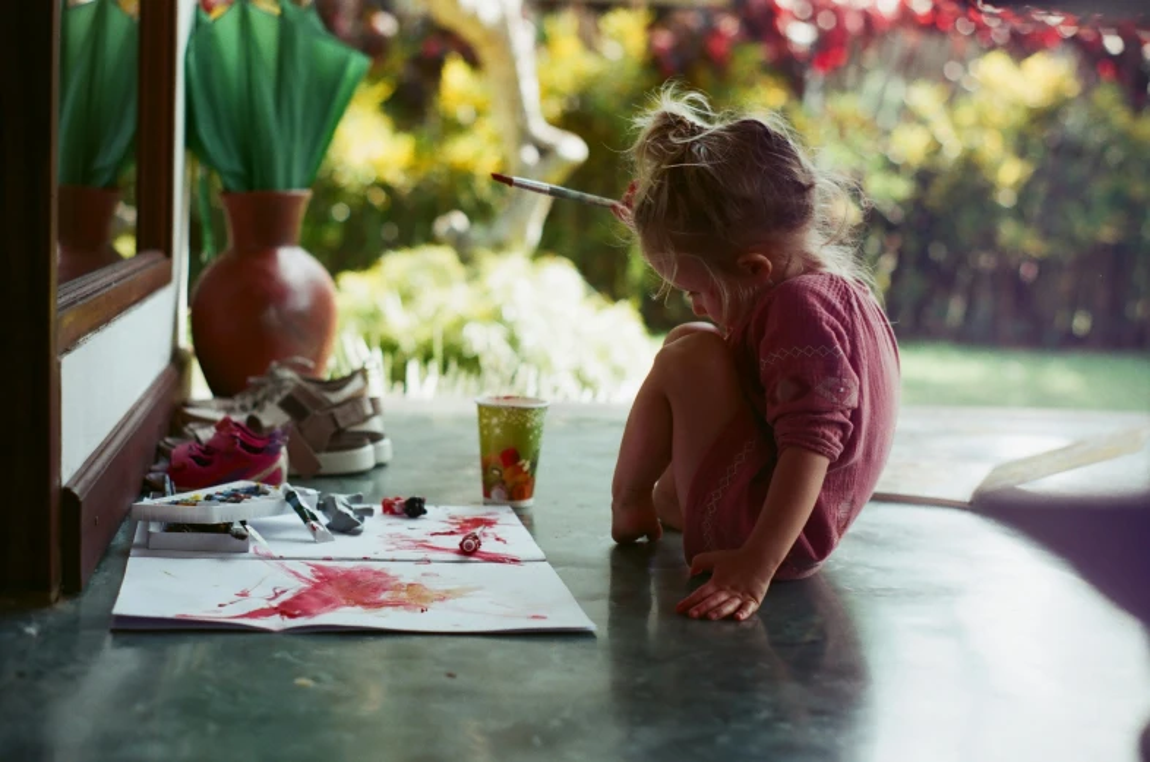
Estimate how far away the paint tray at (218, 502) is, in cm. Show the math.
Edge pixels: (131, 515), (285, 495)
Actual span parallel to the image plane ≈ 19.6 cm
Span in pixels = √((285 - 131)² + (515 - 495)²) = 155 px
Focal length ≈ 1320 px
Depth = focal length · actual span / span in pixels = 1320 · 19.6 / 155 = 166.9 cm
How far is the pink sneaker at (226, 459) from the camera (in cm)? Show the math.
Edge pixels: (169, 457), (285, 449)
Actual span parallel to the image plane ≈ 17.3 cm
Span in pixels = √((285 - 169)² + (457 - 449)²) = 116 px
Depth = focal length · actual span / span in pixels = 1320 · 17.3 / 116 = 196.9 cm
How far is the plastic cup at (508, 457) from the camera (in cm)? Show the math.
Edge pixels: (513, 396), (499, 503)
Actual span parallel to the image plane ≈ 16.7 cm
Span in pixels = √((513 - 499)² + (503 - 396)²) = 108 px
Depth = focal length · actual span / span in pixels = 1320 · 16.7 / 108 = 204.1 cm
